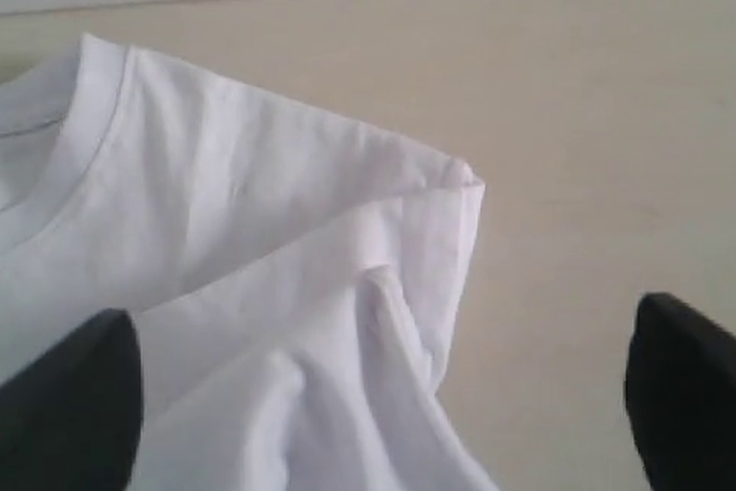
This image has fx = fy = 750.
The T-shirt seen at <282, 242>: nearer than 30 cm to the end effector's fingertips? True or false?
True.
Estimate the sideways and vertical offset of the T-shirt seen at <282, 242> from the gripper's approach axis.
Left: 3.7 cm, down: 5.3 cm.
